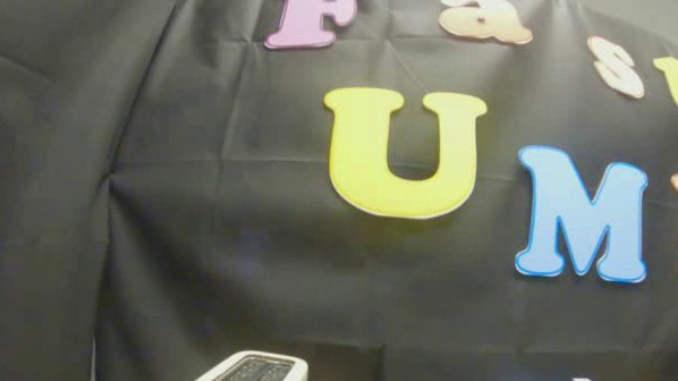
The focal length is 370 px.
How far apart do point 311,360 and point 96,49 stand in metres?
0.985

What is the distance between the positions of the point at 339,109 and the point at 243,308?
54.3 cm

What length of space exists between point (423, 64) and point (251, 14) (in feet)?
1.722

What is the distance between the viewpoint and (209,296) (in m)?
0.710

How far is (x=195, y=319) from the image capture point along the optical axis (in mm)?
706

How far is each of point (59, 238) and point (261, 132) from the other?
510 mm

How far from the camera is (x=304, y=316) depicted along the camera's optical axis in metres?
0.688

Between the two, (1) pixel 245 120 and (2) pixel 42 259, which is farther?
(1) pixel 245 120

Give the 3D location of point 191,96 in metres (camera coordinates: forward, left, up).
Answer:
(0.850, 0.364, 0.289)

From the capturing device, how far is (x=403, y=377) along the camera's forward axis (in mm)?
407

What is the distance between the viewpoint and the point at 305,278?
708 millimetres

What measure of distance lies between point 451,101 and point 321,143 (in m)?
0.320

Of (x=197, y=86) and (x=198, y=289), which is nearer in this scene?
(x=198, y=289)

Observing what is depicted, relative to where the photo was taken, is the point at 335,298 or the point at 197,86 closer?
the point at 335,298

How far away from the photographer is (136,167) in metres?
0.785

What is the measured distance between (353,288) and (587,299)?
21.04 inches

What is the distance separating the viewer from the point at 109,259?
2.277 ft

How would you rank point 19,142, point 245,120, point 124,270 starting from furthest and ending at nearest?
point 245,120, point 124,270, point 19,142

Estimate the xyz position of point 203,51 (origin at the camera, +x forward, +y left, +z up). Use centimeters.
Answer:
(91.6, 36.4, 47.0)

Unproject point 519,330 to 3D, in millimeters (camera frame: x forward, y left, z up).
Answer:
(635, -386, -306)

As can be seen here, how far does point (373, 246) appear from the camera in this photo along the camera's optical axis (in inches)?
28.12

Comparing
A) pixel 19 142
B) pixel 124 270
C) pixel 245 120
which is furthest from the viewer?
pixel 245 120

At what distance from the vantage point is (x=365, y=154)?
76.9 centimetres
